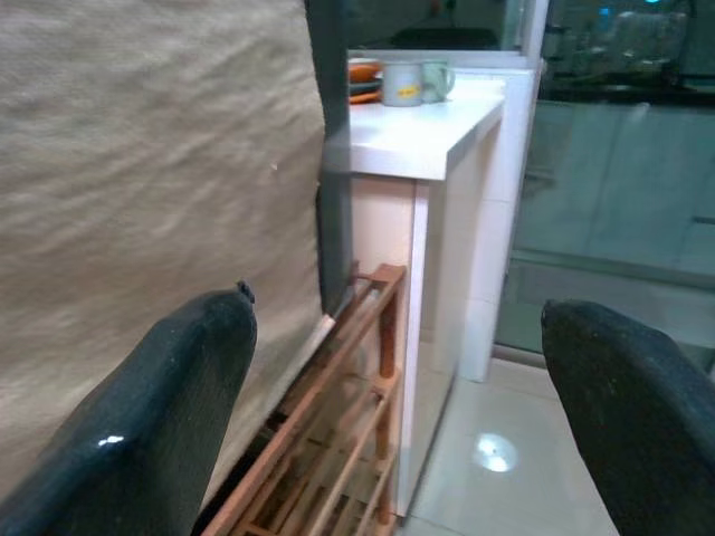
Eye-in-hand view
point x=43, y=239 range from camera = 176 mm.
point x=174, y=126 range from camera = 223 mm.
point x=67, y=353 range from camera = 195 mm.
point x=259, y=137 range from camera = 288 mm.
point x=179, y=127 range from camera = 227 mm.
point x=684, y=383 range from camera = 65 mm.
